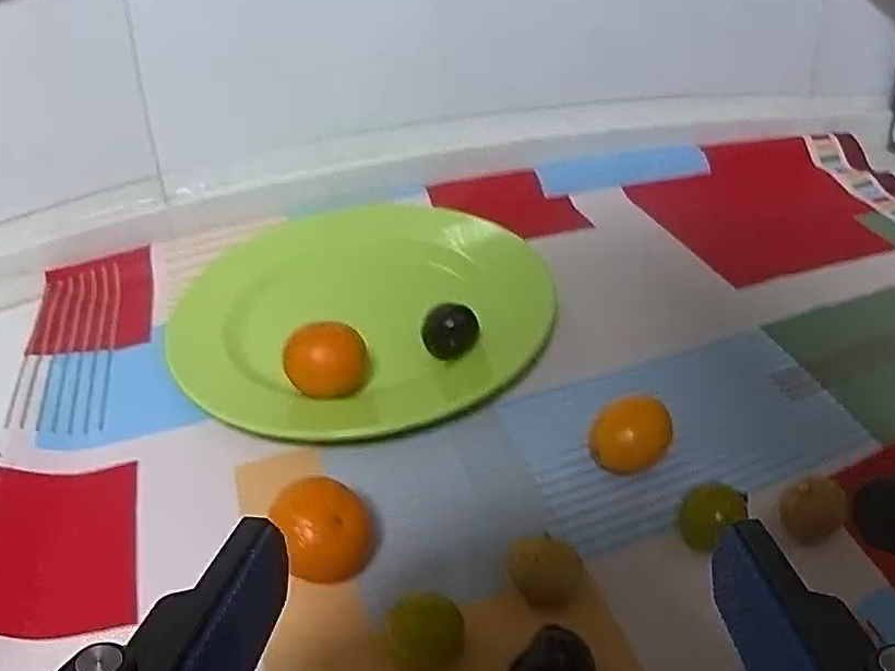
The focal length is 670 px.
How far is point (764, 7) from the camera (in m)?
0.503
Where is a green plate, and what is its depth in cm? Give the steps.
Pixel: (246, 309)
Edge pixels: (165, 358), (554, 290)
Apparent size = sqrt((554 - 165)**2 + (358 - 290)**2) = 395 px
Real size ~ 21.4 cm
Depth = focal length * real size / apparent size = 670 * 21.4 / 395 = 36.3 cm
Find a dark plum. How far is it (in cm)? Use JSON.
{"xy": [451, 330], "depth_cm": 32.9}
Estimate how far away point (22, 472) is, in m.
0.266
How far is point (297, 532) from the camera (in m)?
0.225
